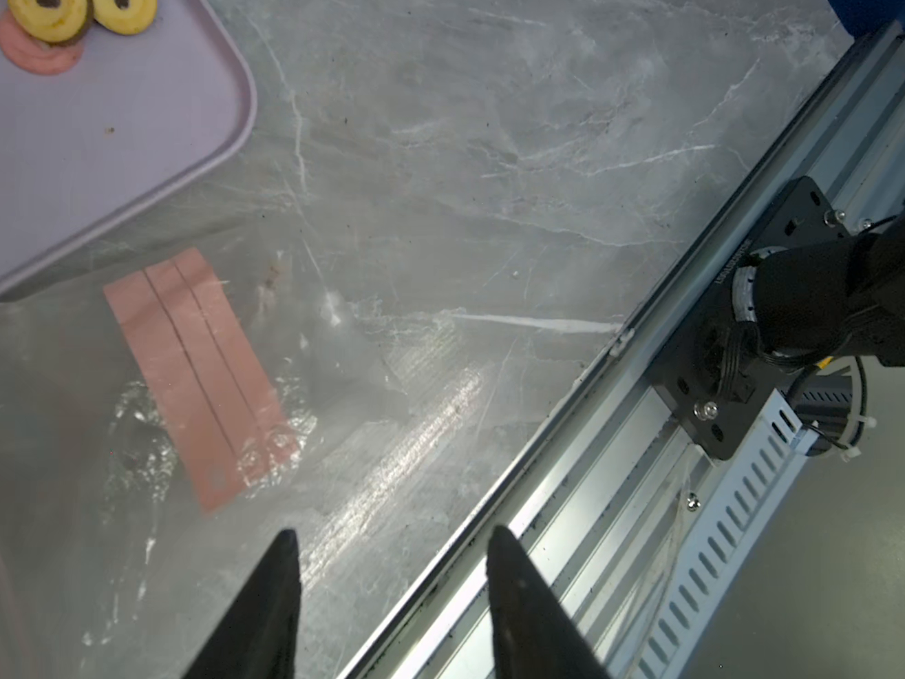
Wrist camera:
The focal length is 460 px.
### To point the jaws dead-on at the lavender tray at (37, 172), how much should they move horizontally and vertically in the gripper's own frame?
15.1 centimeters to the left, 4.2 centimeters up.

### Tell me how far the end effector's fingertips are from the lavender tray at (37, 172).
20.5 centimeters.

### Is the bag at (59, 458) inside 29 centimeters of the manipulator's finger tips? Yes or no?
Yes.

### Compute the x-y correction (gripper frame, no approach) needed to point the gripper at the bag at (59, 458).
13.5 centimeters to the left, 5.1 centimeters down.

